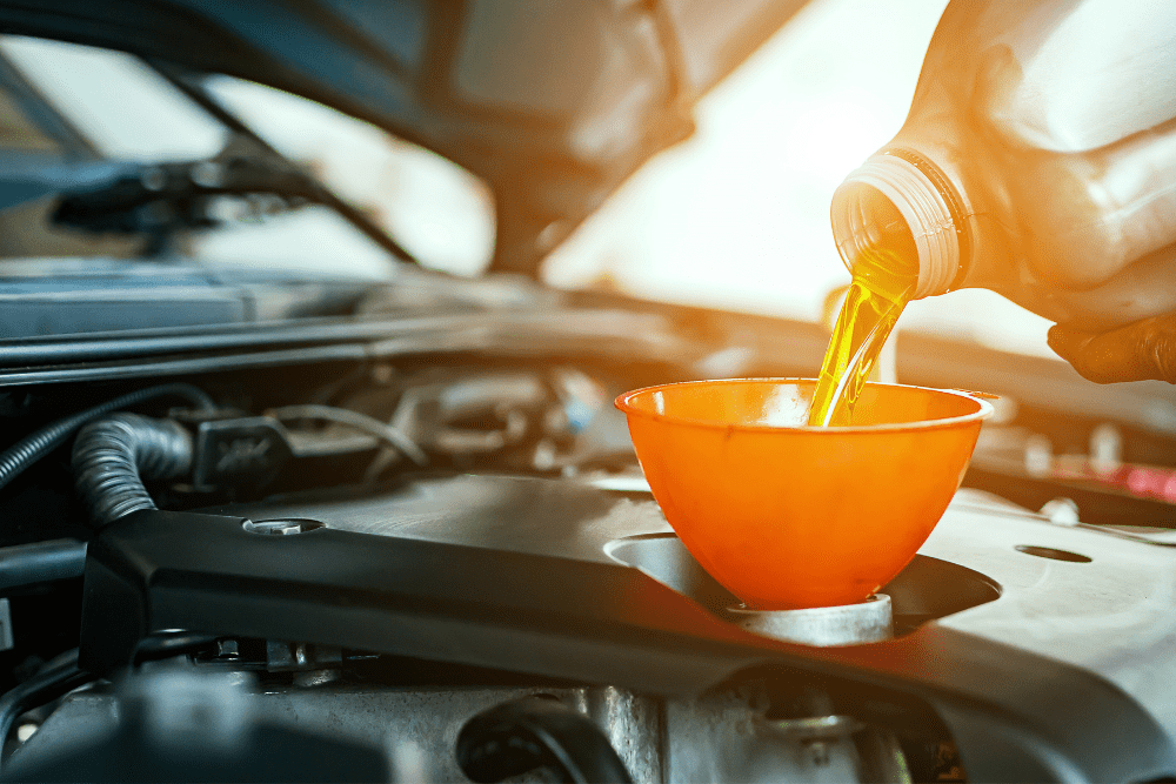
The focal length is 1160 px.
### Between the funnel rim and the rubber hose located at (x=127, y=462), which is nearer the lens?
funnel rim

### Find the real distance, not the image one, between the funnel rim located at (x=743, y=427) and the rubber hose located at (x=127, y=462). Give it in centimeters. Leave out the unit.
26.2

### What's the as-the-crow-flies distance from the spot at pixel (x=189, y=468) to the orange funnel located at (x=800, y=482)? Give it in centimeters. Leave out the unit.
29.2

### how much deeper in the frame is the spot at pixel (x=78, y=189) than the spot at pixel (x=189, y=468)
Give it in centimeters. Leave out the unit.
17.5

### Can you tell me whether the orange funnel or the spot at pixel (x=683, y=401) is closer to the camera?
orange funnel

### Give me the depth of the spot at pixel (x=1144, y=51). Give it in centimeters. Leave out the unit.
38.2

